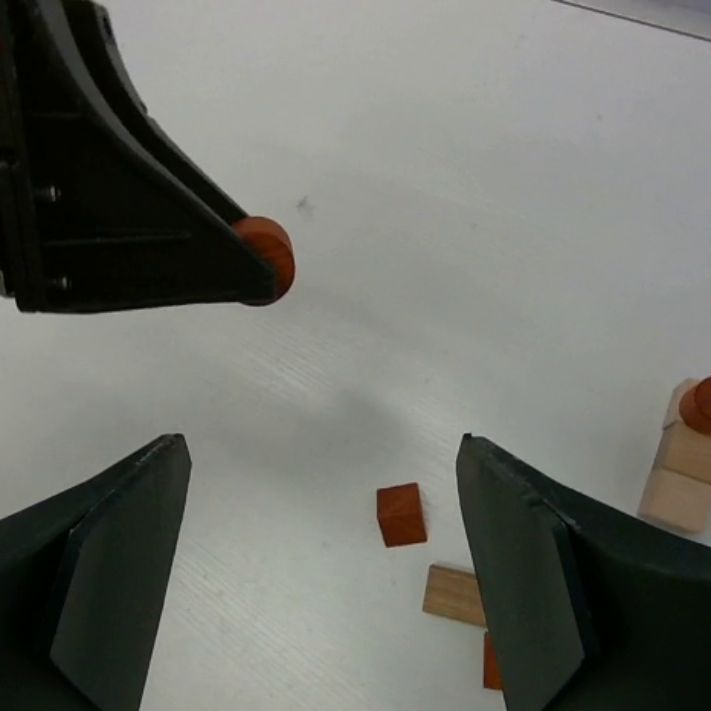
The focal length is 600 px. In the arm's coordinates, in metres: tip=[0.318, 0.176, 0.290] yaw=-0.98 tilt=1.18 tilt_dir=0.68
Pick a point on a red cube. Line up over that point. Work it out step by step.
Red cube: at (400, 516)
Going straight down, the gripper lands at: (413, 516)
Gap right in the picture ≈ -0.009 m
Gap up in the picture ≈ 0.000 m
Picture right, in the arm's axes = (cos(yaw), sin(yaw)) = (cos(-0.98), sin(-0.98)) = (0.557, -0.830)
Picture up, in the arm's axes = (-sin(yaw), cos(yaw)) = (0.830, 0.557)
Move = gap right * picture right + gap up * picture up = -0.009 * (0.557, -0.830) + 0.000 * (0.830, 0.557) = (-0.005, 0.007) m
New position = tip + move = (0.318, 0.176) + (-0.005, 0.007) = (0.313, 0.183) m
Distance to move = sqrt((-0.005)^2 + 0.007^2) = 0.009 m
Lined up before the move (within 0.02 m)? 0.009 < 0.02, so yes
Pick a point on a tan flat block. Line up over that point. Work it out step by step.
Tan flat block: at (456, 595)
Going straight down, the gripper lands at: (413, 516)
Gap right in the picture ≈ 0.025 m
Gap up in the picture ≈ -0.051 m
Picture right, in the arm's axes = (cos(yaw), sin(yaw)) = (cos(-0.98), sin(-0.98)) = (0.557, -0.830)
Picture up, in the arm's axes = (-sin(yaw), cos(yaw)) = (0.830, 0.557)
Move = gap right * picture right + gap up * picture up = 0.025 * (0.557, -0.830) + (-0.051) * (0.830, 0.557) = (-0.028, -0.049) m
New position = tip + move = (0.318, 0.176) + (-0.028, -0.049) = (0.290, 0.127) m
Distance to move = sqrt((-0.028)^2 + (-0.049)^2) = 0.056 m
Lined up before the move (within 0.02 m)? 0.056 >= 0.02, so no
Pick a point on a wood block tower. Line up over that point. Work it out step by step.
Wood block tower: at (690, 460)
Going straight down, the gripper lands at: (413, 516)
Gap right in the picture ≈ 0.168 m
Gap up in the picture ≈ 0.027 m
Picture right, in the arm's axes = (cos(yaw), sin(yaw)) = (cos(-0.98), sin(-0.98)) = (0.557, -0.830)
Picture up, in the arm's axes = (-sin(yaw), cos(yaw)) = (0.830, 0.557)
Move = gap right * picture right + gap up * picture up = 0.168 * (0.557, -0.830) + 0.027 * (0.830, 0.557) = (0.116, -0.124) m
New position = tip + move = (0.318, 0.176) + (0.116, -0.124) = (0.434, 0.052) m
Distance to move = sqrt(0.116^2 + (-0.124)^2) = 0.170 m
Lined up before the move (within 0.02 m)? 0.170 >= 0.02, so no
